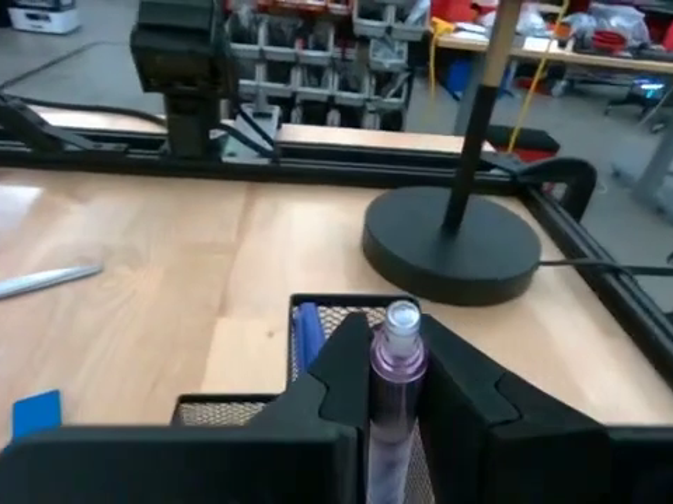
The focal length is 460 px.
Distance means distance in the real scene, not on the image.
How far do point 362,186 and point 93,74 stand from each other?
368.6 cm

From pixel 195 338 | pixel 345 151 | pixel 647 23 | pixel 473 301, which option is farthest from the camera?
pixel 647 23

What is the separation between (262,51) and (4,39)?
357.8cm

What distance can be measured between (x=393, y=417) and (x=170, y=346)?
0.23m

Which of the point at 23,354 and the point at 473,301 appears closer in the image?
the point at 23,354

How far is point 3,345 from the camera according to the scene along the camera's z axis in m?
0.28

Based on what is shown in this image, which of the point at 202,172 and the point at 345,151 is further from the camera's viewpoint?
the point at 345,151

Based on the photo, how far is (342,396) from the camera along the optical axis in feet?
0.21

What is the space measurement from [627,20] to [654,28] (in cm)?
29.1

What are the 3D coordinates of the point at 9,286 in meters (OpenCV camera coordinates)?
(-0.225, 0.024, 0.311)

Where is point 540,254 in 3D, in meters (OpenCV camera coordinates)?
(0.166, 0.002, 0.365)

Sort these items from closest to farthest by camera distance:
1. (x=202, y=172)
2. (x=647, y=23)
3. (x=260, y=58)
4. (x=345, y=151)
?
(x=202, y=172) → (x=345, y=151) → (x=260, y=58) → (x=647, y=23)

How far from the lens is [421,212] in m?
0.40

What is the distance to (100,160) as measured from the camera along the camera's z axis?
0.46 metres

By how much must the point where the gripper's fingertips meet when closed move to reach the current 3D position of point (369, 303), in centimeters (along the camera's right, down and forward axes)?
(0.2, 0.2, 7.9)

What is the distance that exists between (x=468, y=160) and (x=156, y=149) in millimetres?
339

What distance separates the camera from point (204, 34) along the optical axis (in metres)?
0.41

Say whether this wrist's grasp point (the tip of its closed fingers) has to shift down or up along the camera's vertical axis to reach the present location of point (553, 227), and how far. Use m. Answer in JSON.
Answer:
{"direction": "up", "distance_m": 0.043}

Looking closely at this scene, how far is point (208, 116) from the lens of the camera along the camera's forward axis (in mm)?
460

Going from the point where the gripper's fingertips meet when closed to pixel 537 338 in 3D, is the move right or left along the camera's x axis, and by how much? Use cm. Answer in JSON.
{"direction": "right", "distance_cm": 13.2}

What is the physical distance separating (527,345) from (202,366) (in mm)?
219

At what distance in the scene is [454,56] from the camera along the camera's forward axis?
275.4 cm

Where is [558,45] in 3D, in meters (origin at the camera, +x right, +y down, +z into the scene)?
(0.964, -0.897, 1.943)

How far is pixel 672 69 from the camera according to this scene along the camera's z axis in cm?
194.5

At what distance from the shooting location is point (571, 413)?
60 millimetres

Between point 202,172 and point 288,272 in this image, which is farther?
point 202,172

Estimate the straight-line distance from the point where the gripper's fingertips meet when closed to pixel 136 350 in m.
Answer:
0.22
